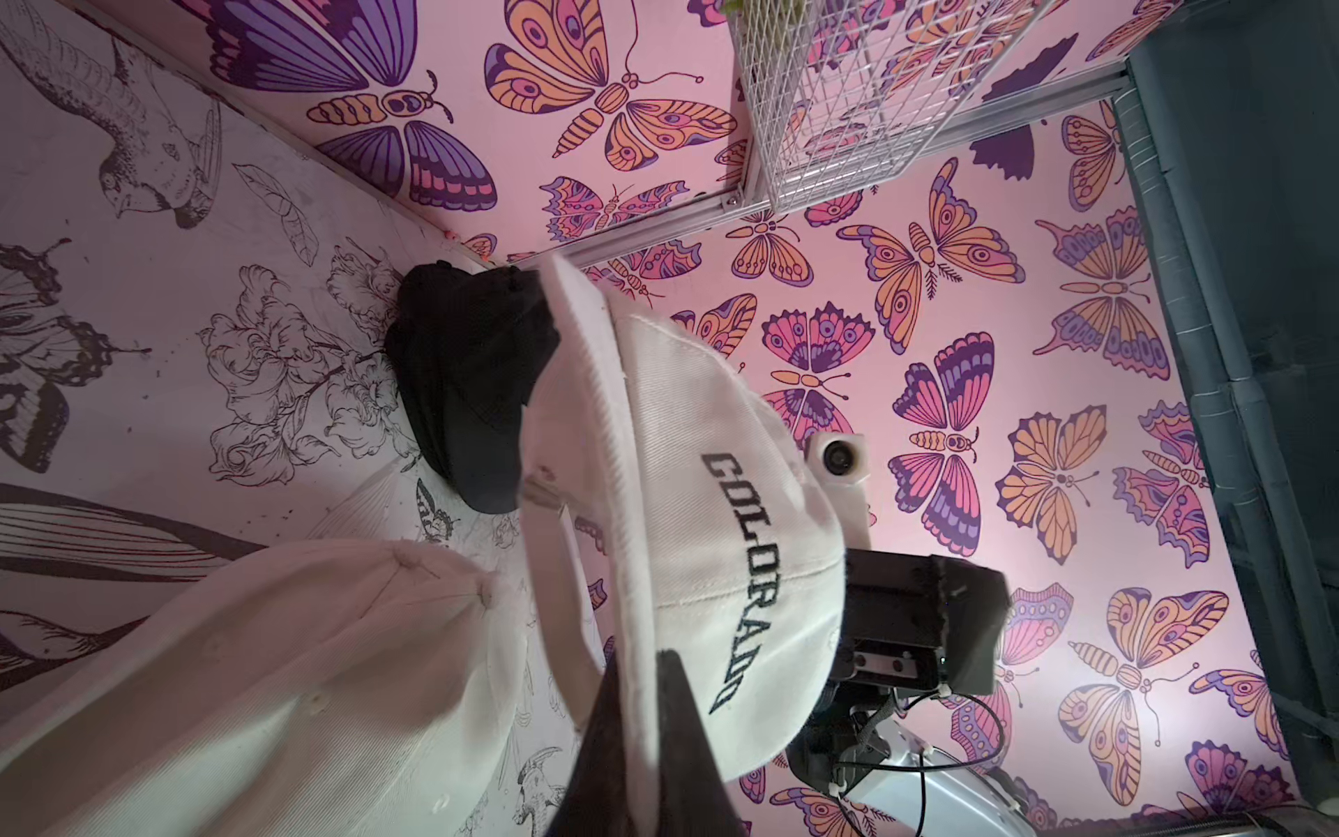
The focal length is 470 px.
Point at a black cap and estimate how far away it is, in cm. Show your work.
Pixel: (471, 338)
Endpoints: (438, 472), (489, 271)
Size in pixels = sqrt((489 - 438)^2 + (472 - 271)^2) = 207 px
Physical size ≈ 16.8 cm
Depth = focal length * physical size / size in pixels = 470 * 16.8 / 207 = 38.1 cm
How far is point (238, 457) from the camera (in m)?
0.251
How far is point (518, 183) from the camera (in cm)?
55.3
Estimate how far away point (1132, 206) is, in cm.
68.1
